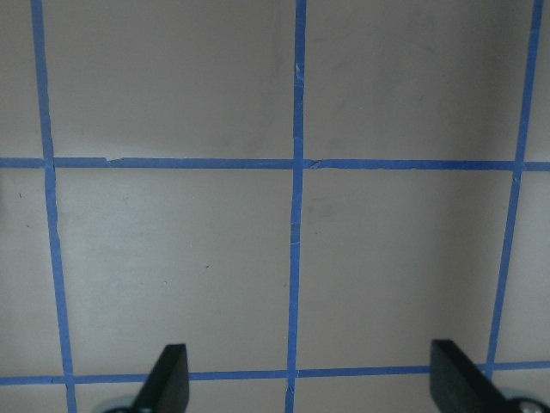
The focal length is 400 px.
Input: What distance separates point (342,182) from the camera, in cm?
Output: 41.7cm
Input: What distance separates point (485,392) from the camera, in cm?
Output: 11.0cm
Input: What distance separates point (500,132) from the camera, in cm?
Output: 41.9cm
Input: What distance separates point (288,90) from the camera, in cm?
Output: 39.4cm
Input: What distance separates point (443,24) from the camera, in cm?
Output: 39.3cm
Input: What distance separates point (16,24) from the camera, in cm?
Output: 36.2cm
